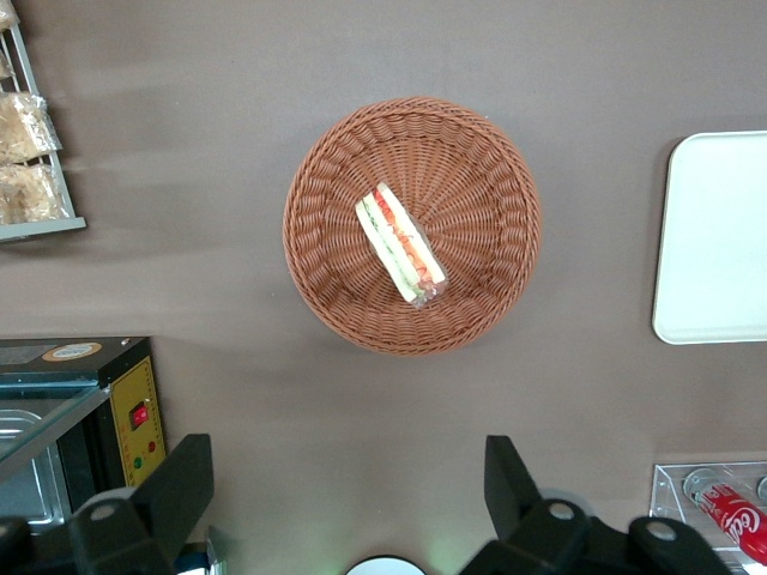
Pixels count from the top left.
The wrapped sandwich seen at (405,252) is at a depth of 0.489m.
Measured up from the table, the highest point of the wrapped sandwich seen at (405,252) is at 0.127m.
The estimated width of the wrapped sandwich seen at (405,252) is 0.052m.
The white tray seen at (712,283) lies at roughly 0.596m from the camera.
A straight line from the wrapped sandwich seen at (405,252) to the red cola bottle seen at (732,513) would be 0.554m long.
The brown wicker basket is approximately 0.292m in width.
